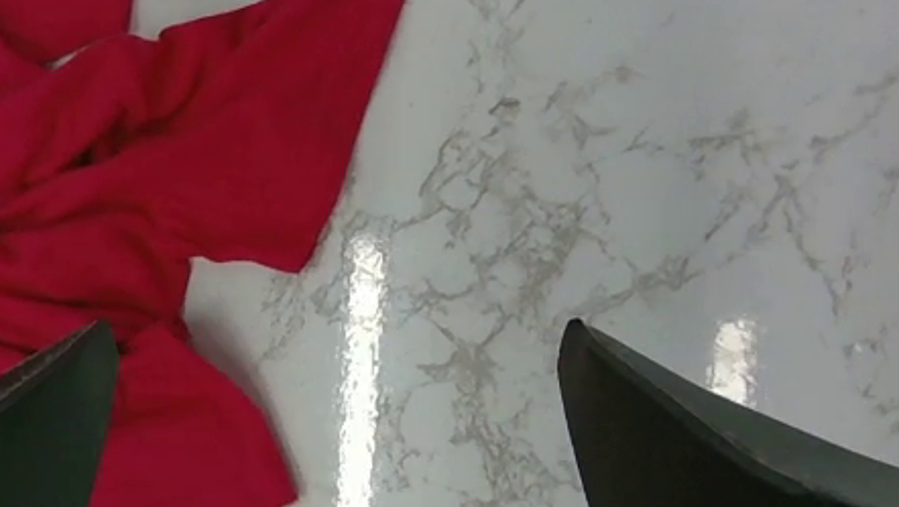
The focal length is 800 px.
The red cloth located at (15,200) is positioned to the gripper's left.
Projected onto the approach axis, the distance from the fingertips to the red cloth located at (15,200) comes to 19.7 cm.
